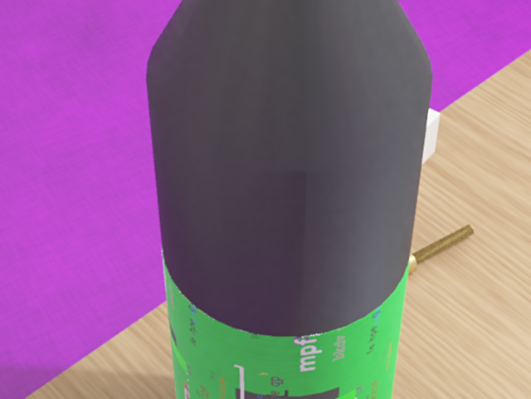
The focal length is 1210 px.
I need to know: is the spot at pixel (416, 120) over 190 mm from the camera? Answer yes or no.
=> Yes
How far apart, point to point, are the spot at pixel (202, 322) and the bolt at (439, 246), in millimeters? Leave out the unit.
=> 239
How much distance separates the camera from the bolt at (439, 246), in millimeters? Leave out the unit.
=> 622
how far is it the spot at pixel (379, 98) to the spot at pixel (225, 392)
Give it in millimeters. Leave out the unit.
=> 139
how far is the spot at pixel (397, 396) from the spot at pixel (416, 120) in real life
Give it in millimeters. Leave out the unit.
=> 241
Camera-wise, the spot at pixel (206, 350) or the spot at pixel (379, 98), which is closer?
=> spot at pixel (379, 98)
